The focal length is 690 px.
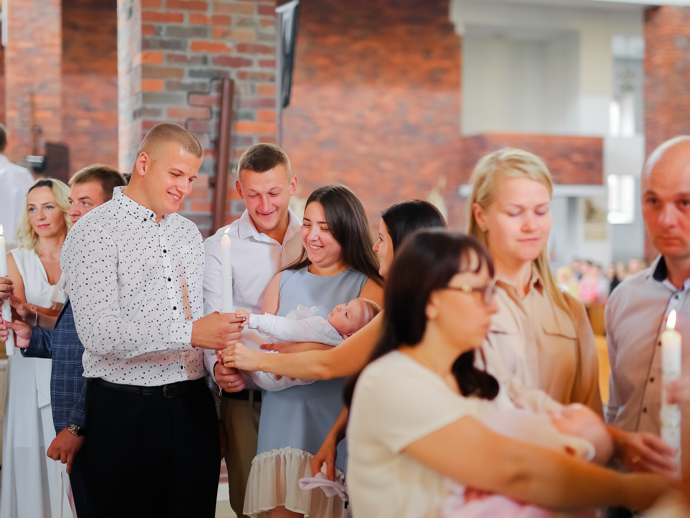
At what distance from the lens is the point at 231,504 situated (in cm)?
243

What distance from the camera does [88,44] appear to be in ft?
33.6

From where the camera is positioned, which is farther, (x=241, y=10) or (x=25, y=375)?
(x=241, y=10)

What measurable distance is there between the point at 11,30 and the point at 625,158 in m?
10.1

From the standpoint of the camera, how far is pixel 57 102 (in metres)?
7.95

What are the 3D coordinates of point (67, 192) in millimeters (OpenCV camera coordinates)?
(-1143, -274, 2837)

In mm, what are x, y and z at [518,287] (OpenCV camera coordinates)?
(351, 57, 1402)

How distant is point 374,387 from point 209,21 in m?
2.77

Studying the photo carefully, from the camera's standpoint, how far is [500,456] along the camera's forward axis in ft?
3.71

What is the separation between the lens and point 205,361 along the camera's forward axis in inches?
86.4

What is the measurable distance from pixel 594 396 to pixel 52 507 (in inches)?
93.0

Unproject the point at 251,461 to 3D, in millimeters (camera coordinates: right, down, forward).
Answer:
(-316, 686, 2340)

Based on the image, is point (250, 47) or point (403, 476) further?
point (250, 47)

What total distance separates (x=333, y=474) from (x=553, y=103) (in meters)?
12.8

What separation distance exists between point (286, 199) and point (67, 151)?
658 centimetres

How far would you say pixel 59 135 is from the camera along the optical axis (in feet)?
26.9

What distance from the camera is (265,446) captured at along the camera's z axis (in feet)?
6.75

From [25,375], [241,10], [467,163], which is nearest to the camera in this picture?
[25,375]

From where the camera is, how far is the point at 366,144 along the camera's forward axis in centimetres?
1163

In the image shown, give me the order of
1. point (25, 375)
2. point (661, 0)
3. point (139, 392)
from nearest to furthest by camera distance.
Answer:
point (139, 392), point (25, 375), point (661, 0)

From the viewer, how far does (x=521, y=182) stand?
1343 mm

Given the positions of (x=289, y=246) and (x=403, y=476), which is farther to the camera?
(x=289, y=246)

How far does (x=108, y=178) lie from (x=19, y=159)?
6.01 meters
